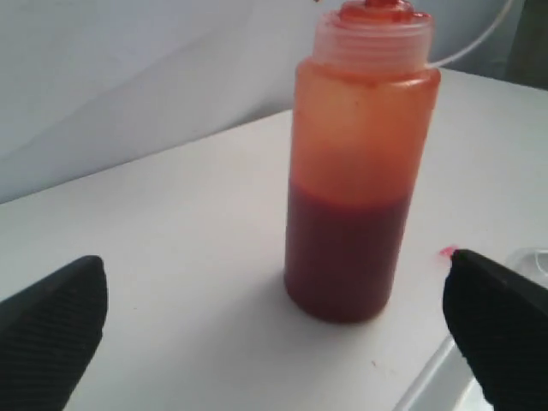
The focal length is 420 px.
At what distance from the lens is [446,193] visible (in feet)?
1.27

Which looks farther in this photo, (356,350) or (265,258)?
(265,258)

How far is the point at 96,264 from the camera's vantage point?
0.321 ft

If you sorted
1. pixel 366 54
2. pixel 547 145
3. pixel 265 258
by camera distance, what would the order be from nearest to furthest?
pixel 366 54, pixel 265 258, pixel 547 145

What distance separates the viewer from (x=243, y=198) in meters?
0.37

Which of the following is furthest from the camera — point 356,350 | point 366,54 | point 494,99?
point 494,99

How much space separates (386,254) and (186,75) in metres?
0.29

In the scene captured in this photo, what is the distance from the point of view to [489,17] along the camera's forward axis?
0.78 metres

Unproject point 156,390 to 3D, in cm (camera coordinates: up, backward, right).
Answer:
(-9.9, -20.7, -5.7)

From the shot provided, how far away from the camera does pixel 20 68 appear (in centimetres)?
31.5

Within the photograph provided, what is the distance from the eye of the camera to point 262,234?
1.066 feet

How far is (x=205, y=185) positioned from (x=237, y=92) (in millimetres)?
153

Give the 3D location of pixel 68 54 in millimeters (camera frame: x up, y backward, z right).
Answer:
(104, -335, -161)

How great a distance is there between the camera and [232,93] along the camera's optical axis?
49.3cm

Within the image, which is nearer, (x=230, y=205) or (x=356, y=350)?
(x=356, y=350)

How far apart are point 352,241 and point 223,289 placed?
0.310ft

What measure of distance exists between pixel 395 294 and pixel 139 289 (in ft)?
0.54

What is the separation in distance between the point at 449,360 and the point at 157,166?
1.018ft

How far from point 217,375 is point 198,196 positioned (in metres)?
0.18

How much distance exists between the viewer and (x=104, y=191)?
14.88 inches

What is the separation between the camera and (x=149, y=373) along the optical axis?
0.22 m

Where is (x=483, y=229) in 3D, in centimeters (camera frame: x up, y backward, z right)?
(-3.5, -34.0, 16.9)

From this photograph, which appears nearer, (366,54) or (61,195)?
(366,54)
